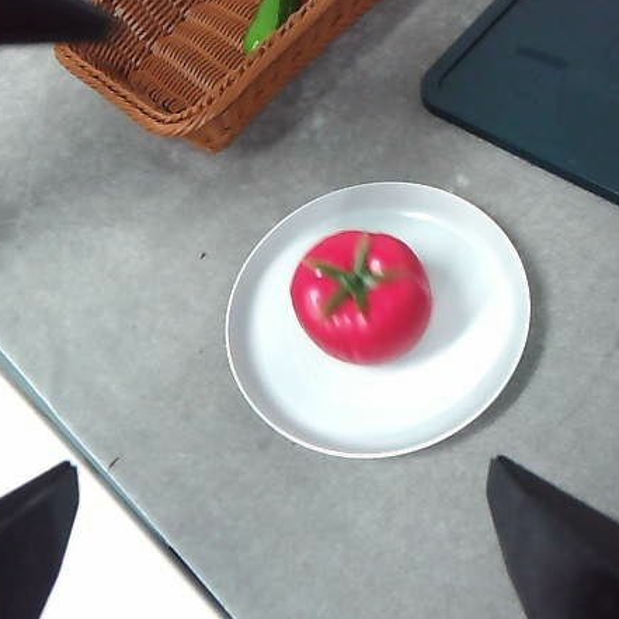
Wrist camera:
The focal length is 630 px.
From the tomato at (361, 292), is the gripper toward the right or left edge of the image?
Left.
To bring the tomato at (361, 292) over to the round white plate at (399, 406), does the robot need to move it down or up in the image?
Down.
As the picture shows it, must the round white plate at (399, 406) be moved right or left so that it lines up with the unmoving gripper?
Left.
